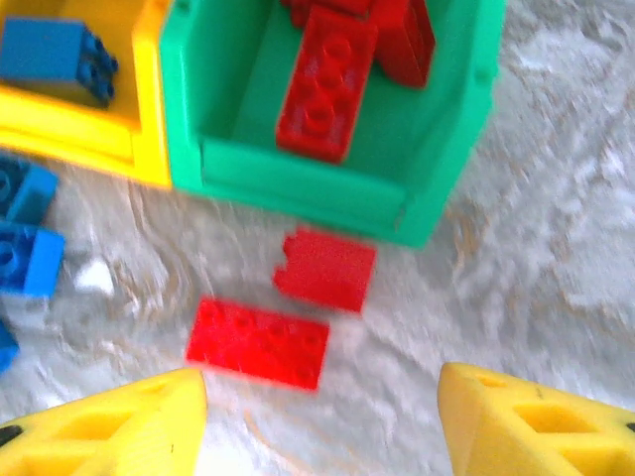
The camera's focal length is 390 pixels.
Input: If someone named the wrong side of the small red lego seen at 316,126 for the blue brick seen at 47,52 from the camera's view, which side would a correction say: right or left?
Output: left
Input: If this photo were flipped horizontally, left to right, would the small red lego seen at 316,126 be on the left or right side of the blue brick seen at 47,52?
Output: left
Input: Ranking the objects by how close they appear to the image's bottom edge, closest first, does the small red lego seen at 316,126 rank above the blue brick seen at 47,52?
Output: yes
Input: If this photo were rotated 180 degrees, which would then sit nearer the bottom edge, the blue brick seen at 47,52 or the small red lego seen at 316,126?
Output: the blue brick
